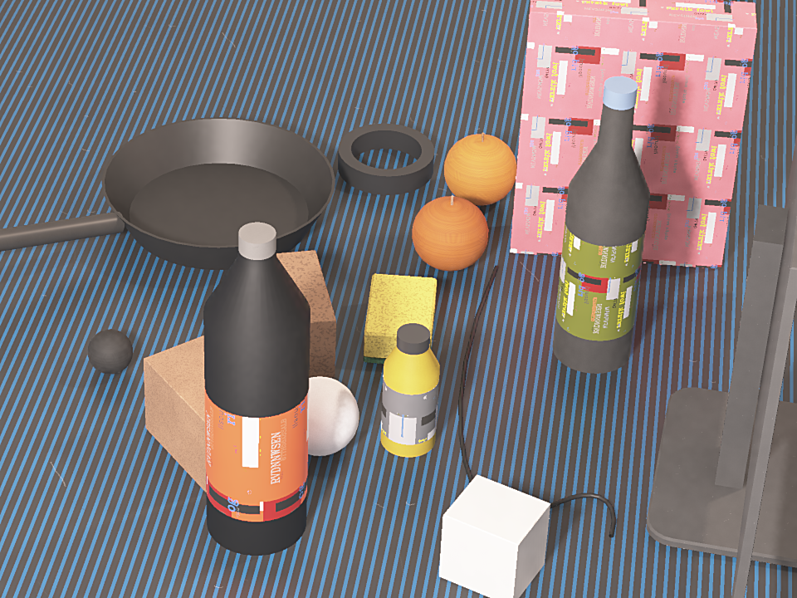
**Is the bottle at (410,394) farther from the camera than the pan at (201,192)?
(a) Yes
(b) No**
(b)

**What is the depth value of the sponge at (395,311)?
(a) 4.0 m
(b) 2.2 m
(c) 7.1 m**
(b)

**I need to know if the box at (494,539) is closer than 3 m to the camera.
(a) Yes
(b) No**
(a)

